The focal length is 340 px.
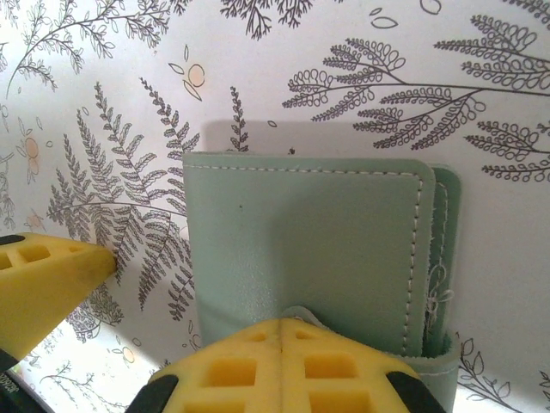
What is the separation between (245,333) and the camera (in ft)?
0.265

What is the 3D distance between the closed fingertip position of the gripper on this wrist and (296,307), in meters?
0.009

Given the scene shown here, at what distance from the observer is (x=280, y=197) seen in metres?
0.086

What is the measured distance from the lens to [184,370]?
6.5 centimetres

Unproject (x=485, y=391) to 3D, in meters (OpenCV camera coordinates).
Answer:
(0.054, 0.048, 0.086)

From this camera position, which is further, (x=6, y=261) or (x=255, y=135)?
(x=6, y=261)

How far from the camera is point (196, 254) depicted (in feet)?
0.354

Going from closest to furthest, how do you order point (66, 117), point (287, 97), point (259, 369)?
point (259, 369)
point (287, 97)
point (66, 117)

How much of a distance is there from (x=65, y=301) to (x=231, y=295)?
0.308 ft

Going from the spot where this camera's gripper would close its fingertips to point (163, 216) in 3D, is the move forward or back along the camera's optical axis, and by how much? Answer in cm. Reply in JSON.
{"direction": "forward", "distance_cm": 4.2}

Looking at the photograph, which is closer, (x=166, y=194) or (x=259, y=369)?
(x=259, y=369)

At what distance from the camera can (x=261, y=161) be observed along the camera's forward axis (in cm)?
8.7

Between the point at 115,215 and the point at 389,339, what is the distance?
5.00 inches

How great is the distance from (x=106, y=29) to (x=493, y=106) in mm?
136

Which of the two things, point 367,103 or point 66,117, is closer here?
point 367,103

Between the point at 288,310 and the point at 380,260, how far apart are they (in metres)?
0.030

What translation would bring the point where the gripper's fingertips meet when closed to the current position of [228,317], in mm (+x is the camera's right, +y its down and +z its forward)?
(-17, 0, 13)

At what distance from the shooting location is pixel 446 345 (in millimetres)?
85

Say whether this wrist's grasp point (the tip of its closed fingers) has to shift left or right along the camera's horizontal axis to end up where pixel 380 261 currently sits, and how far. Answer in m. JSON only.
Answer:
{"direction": "right", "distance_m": 0.023}

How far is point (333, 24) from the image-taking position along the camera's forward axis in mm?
86

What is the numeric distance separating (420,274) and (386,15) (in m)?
0.061

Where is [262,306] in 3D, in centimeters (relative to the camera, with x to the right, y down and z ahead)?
(-0.4, 2.9, 9.8)

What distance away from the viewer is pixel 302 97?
3.73 inches

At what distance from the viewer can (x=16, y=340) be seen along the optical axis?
139 mm

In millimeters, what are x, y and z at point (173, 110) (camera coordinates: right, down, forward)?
(-38, -35, 121)

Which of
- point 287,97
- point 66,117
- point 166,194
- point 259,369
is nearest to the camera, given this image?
point 259,369

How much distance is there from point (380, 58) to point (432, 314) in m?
0.065
